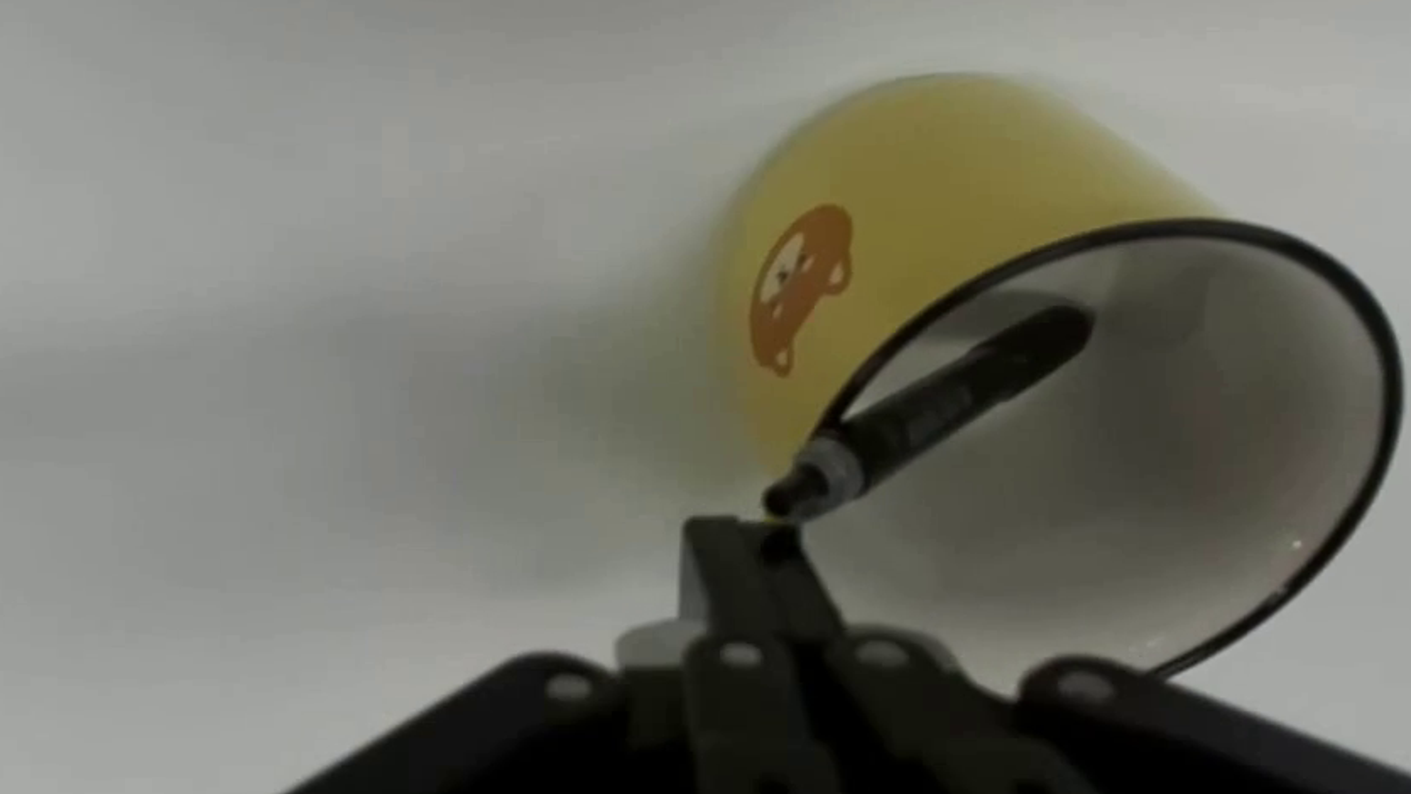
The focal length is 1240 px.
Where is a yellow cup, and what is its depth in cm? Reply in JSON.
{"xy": [1105, 527], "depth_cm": 23.8}
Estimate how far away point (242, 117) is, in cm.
23.6
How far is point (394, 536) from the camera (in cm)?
30.0
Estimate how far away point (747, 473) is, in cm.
29.6
